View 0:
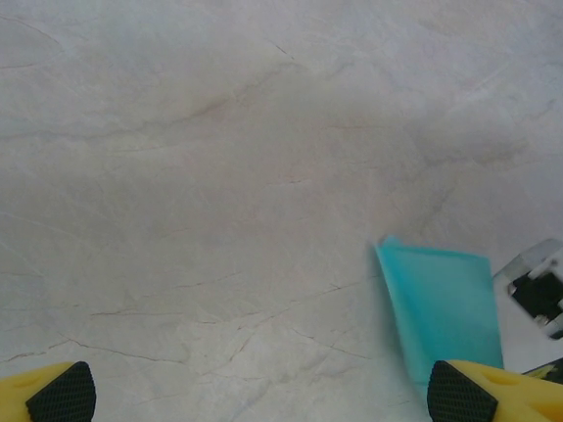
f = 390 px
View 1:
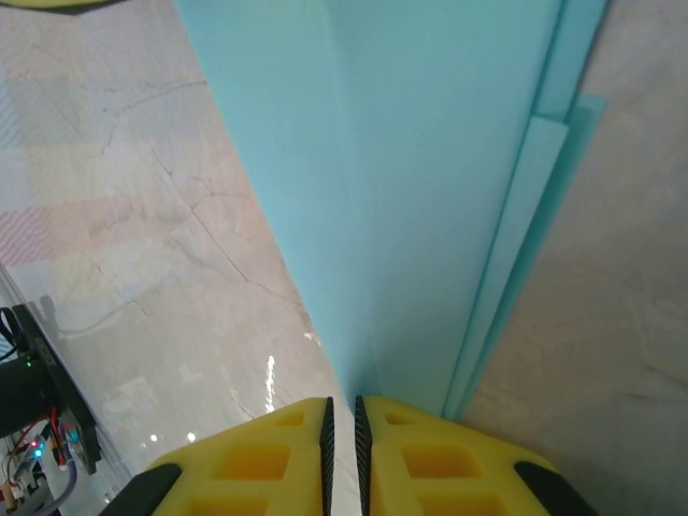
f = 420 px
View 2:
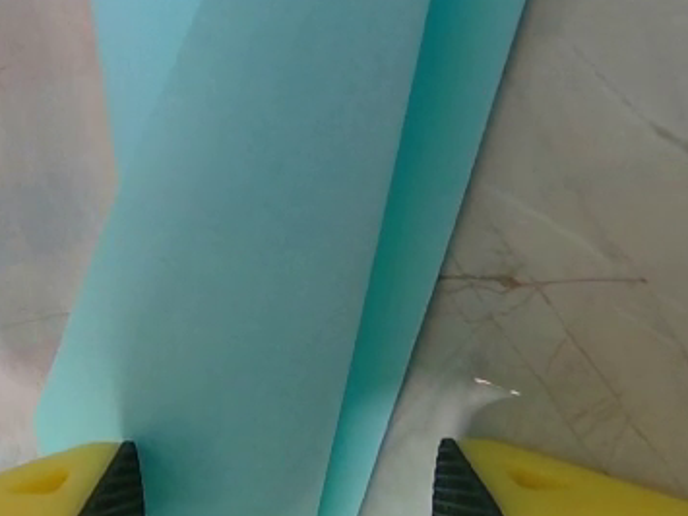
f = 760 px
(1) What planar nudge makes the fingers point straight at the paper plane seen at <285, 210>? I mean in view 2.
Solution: 0.0 inches to the left and 1.3 inches up
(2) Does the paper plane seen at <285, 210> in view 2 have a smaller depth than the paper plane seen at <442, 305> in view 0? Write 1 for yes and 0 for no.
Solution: 1
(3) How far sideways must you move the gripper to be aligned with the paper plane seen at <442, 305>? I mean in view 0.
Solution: 5.2 inches to the right
